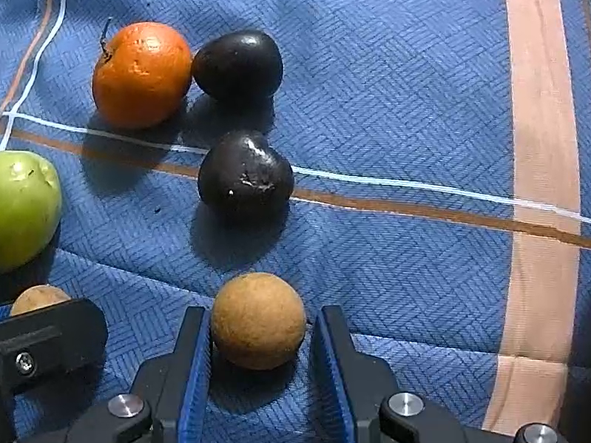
> Would you say the round tan fruit at pixel (x=258, y=315) is wider than 13 mm?
Yes.
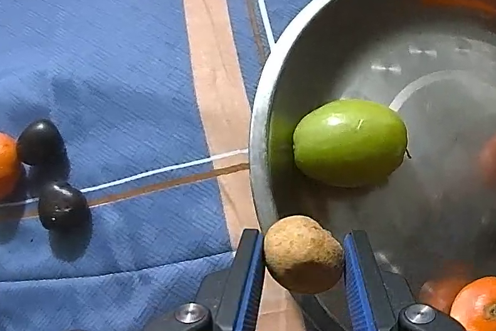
> Would you say the green fruit at pixel (x=350, y=142) is wider than 100 mm?
No.
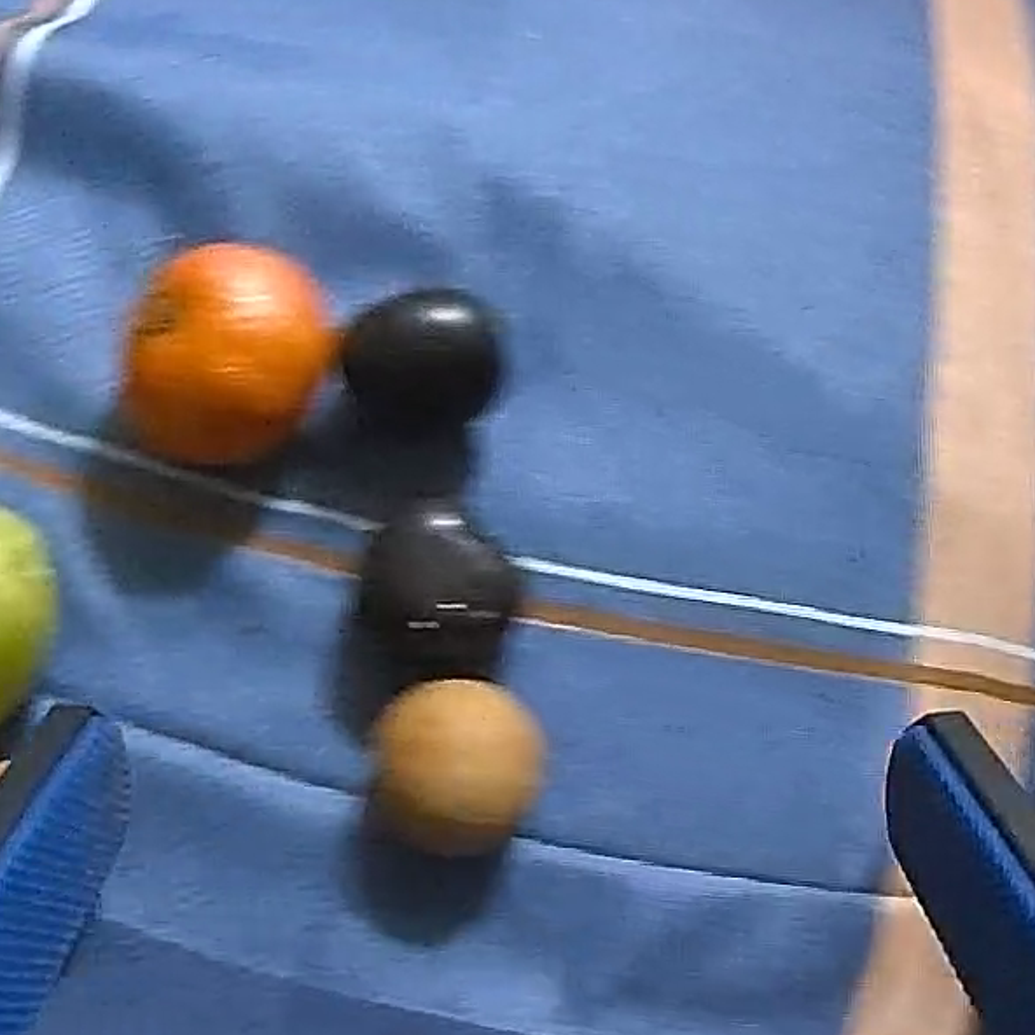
> Would you say the orange at pixel (x=231, y=327) is wider than 52 mm?
No.
